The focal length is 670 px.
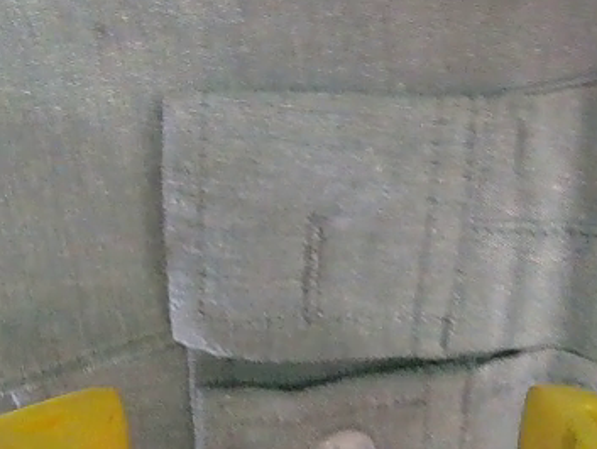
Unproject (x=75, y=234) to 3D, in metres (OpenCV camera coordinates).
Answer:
(-0.041, 0.002, 0.123)

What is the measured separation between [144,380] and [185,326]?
15 millimetres

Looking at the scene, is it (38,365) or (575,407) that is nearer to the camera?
(575,407)

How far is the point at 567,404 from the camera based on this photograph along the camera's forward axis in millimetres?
84

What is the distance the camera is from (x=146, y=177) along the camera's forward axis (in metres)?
0.119

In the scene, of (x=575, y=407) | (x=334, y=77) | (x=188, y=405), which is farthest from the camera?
(x=188, y=405)

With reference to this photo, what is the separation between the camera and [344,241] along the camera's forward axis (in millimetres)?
122

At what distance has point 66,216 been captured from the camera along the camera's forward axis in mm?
122

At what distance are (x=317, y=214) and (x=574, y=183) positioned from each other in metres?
0.046

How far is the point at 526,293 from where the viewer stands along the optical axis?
0.126 meters

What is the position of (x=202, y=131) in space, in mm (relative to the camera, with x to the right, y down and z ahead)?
(-17, -16, 116)

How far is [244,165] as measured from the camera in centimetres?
11.8

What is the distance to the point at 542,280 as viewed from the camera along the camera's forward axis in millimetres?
125

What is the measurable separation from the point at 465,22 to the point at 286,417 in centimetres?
7.9

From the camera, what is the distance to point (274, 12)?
0.108m

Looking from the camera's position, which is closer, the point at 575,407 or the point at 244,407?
the point at 575,407

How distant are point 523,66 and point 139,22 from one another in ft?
0.213

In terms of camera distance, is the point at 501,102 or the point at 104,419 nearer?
the point at 104,419

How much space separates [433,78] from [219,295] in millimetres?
56

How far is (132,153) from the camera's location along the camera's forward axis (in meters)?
0.117

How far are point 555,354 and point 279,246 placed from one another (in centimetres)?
5.8

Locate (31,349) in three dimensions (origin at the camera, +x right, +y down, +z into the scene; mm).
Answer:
(-52, 24, 132)

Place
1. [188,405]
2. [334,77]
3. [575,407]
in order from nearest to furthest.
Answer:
1. [575,407]
2. [334,77]
3. [188,405]
